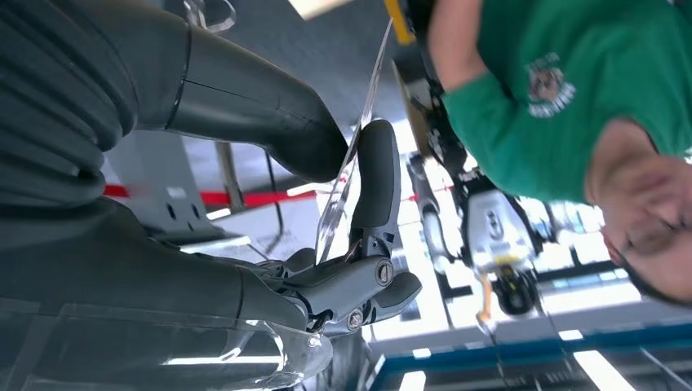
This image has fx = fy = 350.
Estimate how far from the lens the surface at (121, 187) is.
1020 mm
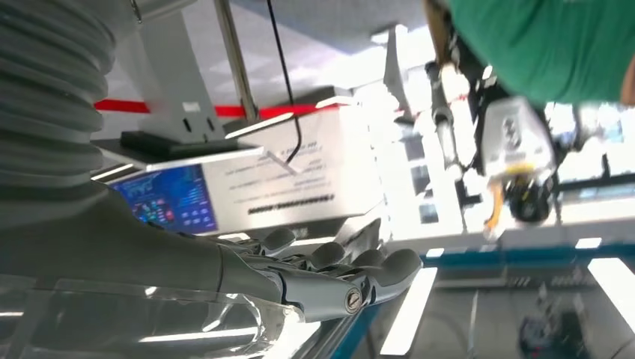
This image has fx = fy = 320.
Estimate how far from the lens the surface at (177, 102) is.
1024 mm
